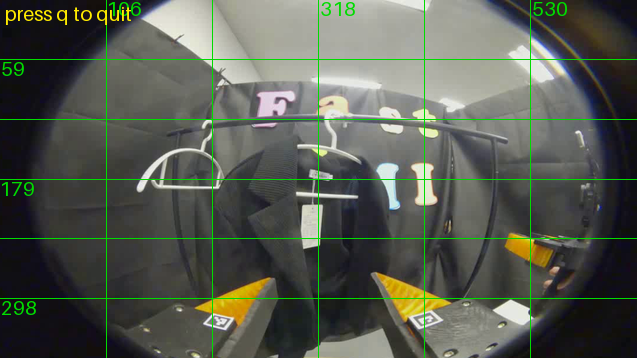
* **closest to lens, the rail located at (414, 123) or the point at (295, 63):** The rail located at (414, 123).
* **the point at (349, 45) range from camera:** 177.6 centimetres.
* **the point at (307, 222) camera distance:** 33.8 centimetres.
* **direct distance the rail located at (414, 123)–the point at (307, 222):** 32.3 centimetres.
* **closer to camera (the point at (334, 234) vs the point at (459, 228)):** The point at (334, 234).
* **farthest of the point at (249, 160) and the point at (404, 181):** The point at (404, 181).
